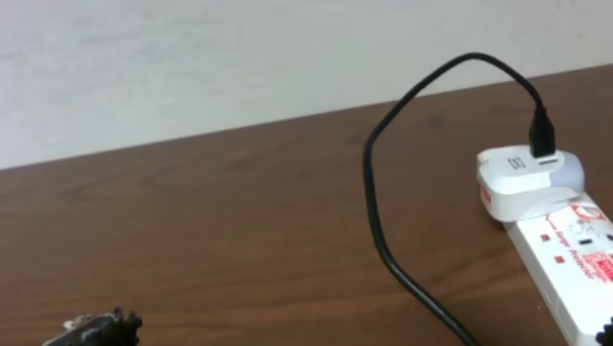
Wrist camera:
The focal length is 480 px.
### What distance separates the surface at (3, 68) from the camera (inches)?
It's about 24.2 in away.

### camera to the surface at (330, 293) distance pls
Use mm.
That's 337 mm.

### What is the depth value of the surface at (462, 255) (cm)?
33.6 cm, roughly.

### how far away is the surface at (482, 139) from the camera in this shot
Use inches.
The camera is 18.4 in from the surface at (482, 139).

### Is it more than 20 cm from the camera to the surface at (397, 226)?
Yes

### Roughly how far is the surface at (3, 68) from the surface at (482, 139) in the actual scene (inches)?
That's roughly 22.3 in.

